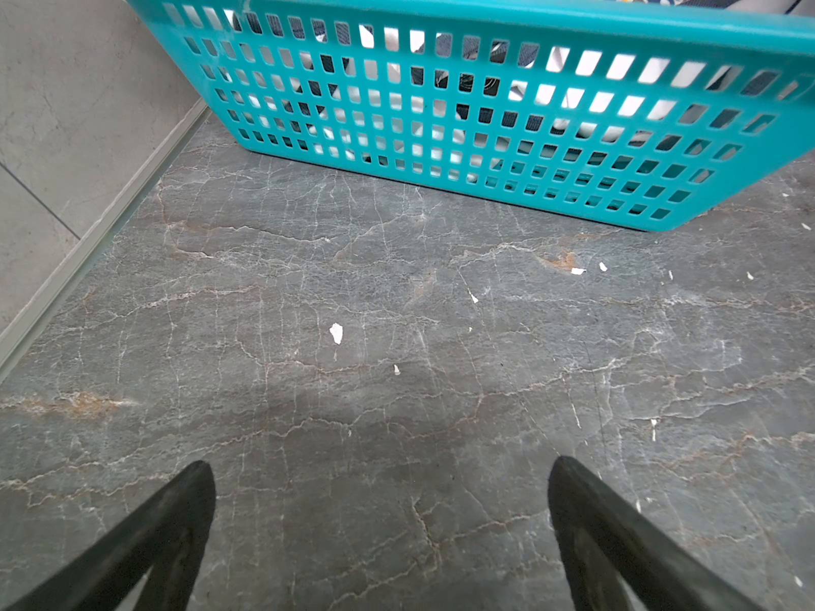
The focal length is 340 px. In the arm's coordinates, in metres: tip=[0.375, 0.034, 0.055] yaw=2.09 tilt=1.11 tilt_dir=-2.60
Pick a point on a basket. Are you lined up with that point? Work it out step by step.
Basket: pixel (476, 133)
Where the gripper would land, going straight down: (382, 511)
Offset right in the image ≈ 0.048 m
Offset up in the image ≈ 0.138 m
Image right, in the arm's axes = (cos(yaw), sin(yaw)) = (cos(2.09), sin(2.09)) = (-0.496, 0.868)
Image up, in the arm's axes = (-sin(yaw), cos(yaw)) = (-0.868, -0.496)
Move = offset right × image right + offset up × image up = 0.048 × (-0.496, 0.868) + 0.138 × (-0.868, -0.496) = (-0.144, -0.027) m
Target = tip + move = (0.375, 0.034) + (-0.144, -0.027) = (0.231, 0.007) m
Distance to move = √((-0.144)² + (-0.027)²) = 0.147 m
Lined up (within 0.02 m)? 0.147 ≥ 0.02, so no
